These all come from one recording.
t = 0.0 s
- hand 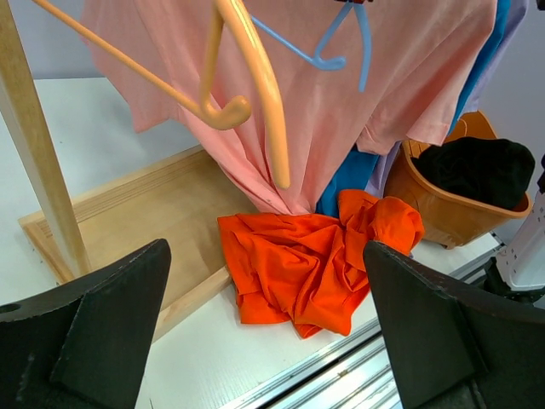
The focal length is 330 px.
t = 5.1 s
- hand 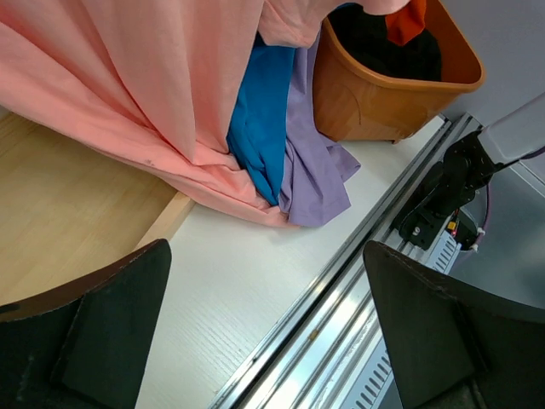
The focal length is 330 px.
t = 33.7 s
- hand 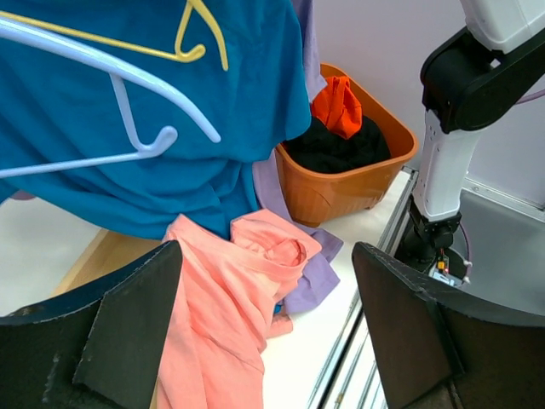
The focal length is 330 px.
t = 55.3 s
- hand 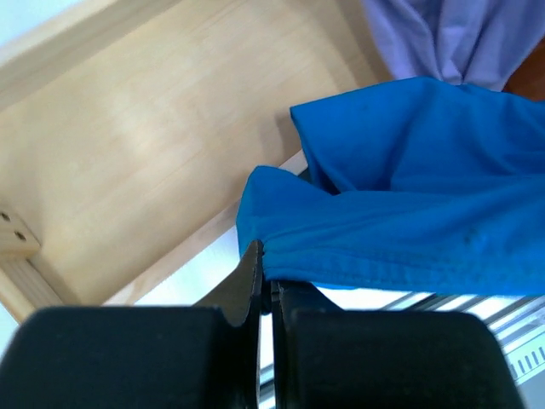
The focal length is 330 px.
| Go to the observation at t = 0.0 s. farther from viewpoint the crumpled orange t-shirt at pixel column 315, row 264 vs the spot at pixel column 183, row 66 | The crumpled orange t-shirt at pixel column 315, row 264 |
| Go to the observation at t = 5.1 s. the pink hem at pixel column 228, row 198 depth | 39.4 centimetres |
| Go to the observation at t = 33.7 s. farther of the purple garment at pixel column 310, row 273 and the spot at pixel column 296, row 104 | The purple garment at pixel column 310, row 273 |
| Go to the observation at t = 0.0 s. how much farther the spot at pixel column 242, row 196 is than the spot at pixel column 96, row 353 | 55.3 centimetres |
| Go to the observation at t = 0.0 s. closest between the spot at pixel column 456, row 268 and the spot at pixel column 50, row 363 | The spot at pixel column 50, row 363 |
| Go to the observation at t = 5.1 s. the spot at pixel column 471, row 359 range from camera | 7.2 centimetres |
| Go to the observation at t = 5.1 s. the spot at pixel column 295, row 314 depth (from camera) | 42.2 centimetres |
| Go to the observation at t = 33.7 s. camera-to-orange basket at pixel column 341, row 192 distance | 59.8 centimetres |
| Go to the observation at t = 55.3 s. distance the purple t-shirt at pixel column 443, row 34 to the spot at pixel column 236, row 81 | 20.2 centimetres |
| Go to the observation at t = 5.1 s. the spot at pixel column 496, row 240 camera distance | 59.4 centimetres |
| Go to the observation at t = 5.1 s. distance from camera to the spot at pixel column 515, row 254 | 59.4 centimetres |
